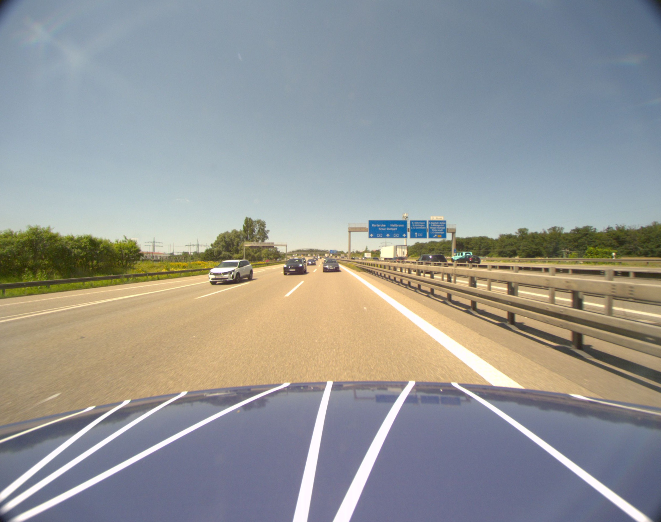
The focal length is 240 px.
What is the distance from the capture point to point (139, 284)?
2013 cm

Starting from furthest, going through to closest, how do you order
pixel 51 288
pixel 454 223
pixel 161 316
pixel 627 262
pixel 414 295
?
pixel 454 223, pixel 627 262, pixel 51 288, pixel 414 295, pixel 161 316

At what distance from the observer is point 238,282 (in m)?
16.6

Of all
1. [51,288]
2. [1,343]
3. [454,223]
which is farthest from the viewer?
[454,223]

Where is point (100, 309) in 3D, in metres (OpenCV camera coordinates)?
(-8.67, 1.84, 9.17)

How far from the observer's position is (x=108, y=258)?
23.9 m

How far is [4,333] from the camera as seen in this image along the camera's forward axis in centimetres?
628

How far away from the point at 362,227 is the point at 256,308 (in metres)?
50.8

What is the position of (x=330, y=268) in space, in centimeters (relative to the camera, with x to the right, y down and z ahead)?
(4, 79, 2542)

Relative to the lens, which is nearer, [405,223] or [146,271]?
[146,271]

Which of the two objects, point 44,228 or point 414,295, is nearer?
point 414,295

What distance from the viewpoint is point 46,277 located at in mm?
18991

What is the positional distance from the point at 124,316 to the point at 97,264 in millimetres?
23751

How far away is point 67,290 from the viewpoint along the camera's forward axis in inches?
624

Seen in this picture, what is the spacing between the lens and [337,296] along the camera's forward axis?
1040cm

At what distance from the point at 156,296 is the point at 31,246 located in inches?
677

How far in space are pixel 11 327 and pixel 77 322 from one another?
157 cm

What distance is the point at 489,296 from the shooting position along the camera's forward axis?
31.0 feet

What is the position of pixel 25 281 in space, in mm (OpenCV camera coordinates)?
(-19363, 1320, 15444)

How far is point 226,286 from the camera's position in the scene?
631 inches

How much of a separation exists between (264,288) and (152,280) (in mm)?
15605

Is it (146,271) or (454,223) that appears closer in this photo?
(146,271)

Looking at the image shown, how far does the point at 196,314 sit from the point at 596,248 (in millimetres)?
42603
